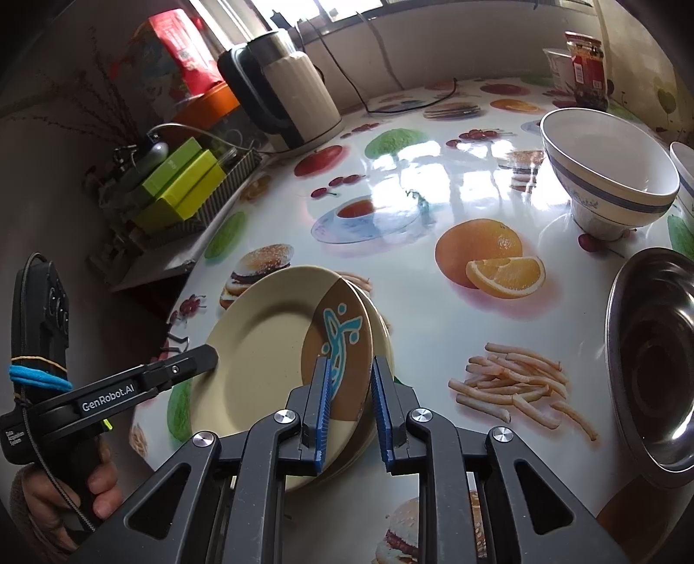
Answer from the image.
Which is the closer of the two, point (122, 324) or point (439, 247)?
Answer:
point (439, 247)
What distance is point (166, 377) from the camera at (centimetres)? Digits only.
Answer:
12.7
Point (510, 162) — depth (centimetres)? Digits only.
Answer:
20.4
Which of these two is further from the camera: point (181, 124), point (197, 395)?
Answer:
point (181, 124)
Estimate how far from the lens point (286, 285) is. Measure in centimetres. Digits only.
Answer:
17.4
